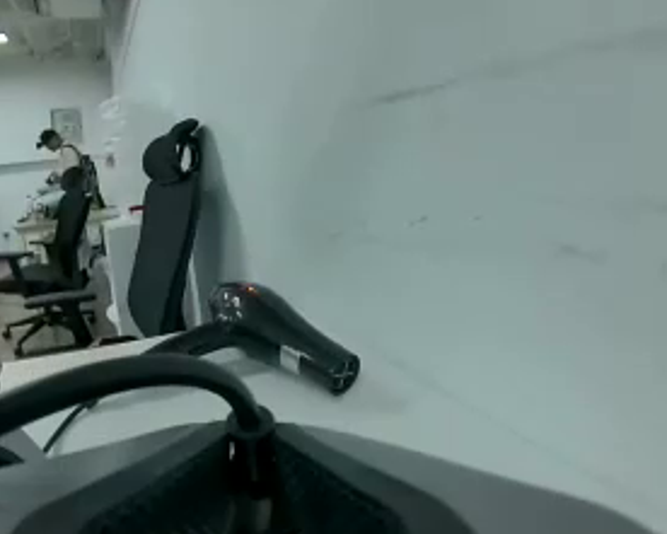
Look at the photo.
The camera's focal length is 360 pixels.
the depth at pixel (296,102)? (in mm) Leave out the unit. 535
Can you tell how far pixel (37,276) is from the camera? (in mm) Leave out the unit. 1787
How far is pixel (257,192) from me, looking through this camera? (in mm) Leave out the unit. 706
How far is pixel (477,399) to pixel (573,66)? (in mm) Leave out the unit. 297
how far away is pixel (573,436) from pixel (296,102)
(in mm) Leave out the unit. 536
